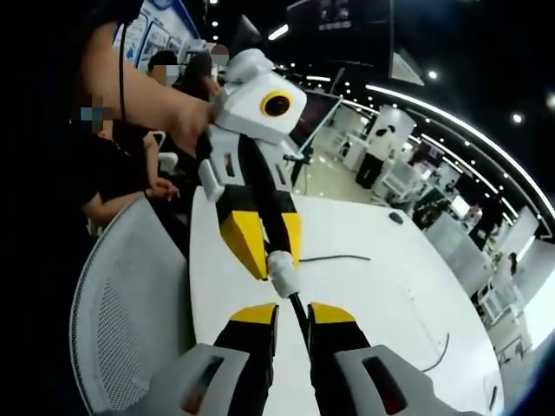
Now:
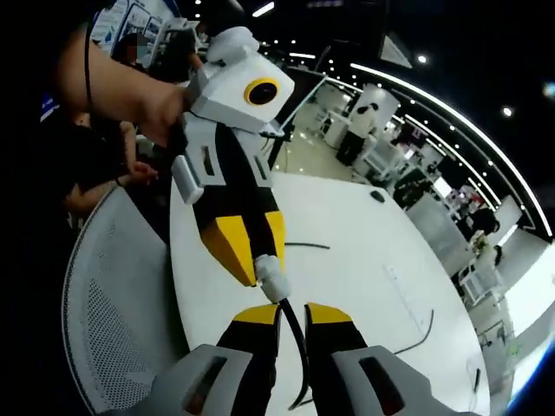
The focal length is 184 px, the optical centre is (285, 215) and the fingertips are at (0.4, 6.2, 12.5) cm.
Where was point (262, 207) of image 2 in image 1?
[279, 208]
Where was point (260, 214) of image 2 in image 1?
[277, 214]
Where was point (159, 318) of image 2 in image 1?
[172, 328]
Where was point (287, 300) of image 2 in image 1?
[297, 296]
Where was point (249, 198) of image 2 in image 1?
[267, 198]
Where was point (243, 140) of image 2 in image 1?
[264, 150]
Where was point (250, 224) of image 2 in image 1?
[266, 221]
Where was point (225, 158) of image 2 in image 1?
[245, 163]
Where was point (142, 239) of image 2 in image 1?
[162, 248]
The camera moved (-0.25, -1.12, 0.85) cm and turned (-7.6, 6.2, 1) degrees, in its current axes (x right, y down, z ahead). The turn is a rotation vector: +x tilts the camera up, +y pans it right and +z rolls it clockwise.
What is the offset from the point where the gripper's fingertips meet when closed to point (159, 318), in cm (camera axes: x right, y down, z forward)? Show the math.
In image 1: (172, 328)
Lens distortion: too large to triangulate
Depth ≈ 20.4 cm
Right of the camera ≈ -19.9 cm
Down from the camera ≈ 16.3 cm
From the fingertips = (right, down, depth) - fingertips = (-19.9, 16.3, 20.4) - (0.4, 6.2, 12.5) = (-20.3, 10.1, 7.9) cm
Between the fingers? no
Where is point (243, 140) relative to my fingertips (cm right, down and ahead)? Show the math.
In image 1: (264, 150)
Lens distortion: too large to triangulate
Depth ≈ 14.4 cm
Right of the camera ≈ -3.6 cm
Down from the camera ≈ -6.3 cm
From the fingertips = (right, down, depth) - fingertips = (-3.6, -6.3, 14.4) - (0.4, 6.2, 12.5) = (-4.0, -12.5, 1.9) cm
Between the fingers? no
